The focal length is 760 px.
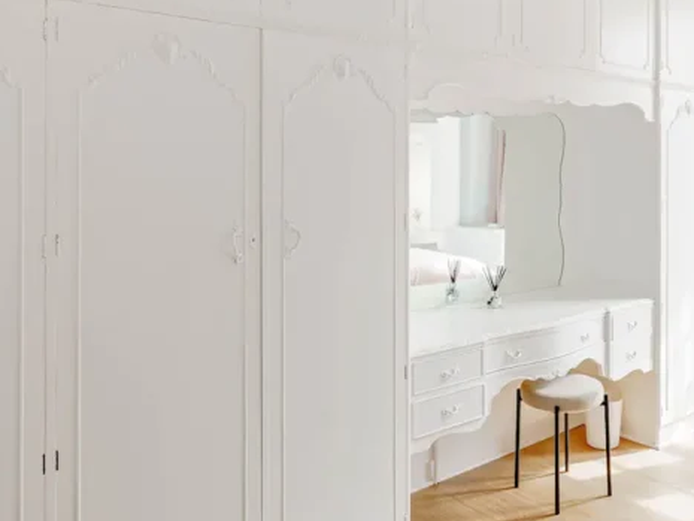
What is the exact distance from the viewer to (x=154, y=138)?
215 cm

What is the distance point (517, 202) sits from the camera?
12.0ft

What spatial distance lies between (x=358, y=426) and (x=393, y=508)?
0.35 m

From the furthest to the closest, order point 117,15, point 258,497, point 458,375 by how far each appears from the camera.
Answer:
point 458,375
point 258,497
point 117,15

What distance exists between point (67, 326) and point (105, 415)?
10.0 inches

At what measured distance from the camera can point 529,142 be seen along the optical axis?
3.68m

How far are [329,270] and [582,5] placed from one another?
1740mm

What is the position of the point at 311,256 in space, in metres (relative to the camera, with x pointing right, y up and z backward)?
(-0.10, 0.02, -2.47)

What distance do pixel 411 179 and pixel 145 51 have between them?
1.32 meters

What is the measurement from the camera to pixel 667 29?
357 cm

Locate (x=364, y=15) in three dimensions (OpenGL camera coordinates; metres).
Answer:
(0.06, 0.81, -2.50)

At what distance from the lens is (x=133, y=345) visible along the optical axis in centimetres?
218

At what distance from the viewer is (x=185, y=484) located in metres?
2.30

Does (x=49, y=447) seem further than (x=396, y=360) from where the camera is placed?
No

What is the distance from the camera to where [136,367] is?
219 centimetres

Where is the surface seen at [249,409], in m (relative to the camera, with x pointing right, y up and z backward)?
(-0.26, -0.42, -2.38)

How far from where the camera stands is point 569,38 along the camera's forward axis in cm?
315

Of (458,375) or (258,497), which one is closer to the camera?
(258,497)

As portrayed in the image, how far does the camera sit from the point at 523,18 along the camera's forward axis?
2976 mm

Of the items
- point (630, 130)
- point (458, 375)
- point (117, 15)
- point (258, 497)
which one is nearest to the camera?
point (117, 15)

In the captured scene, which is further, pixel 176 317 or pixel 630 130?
pixel 630 130

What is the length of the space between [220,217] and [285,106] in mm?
388

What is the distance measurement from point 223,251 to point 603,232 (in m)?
2.30
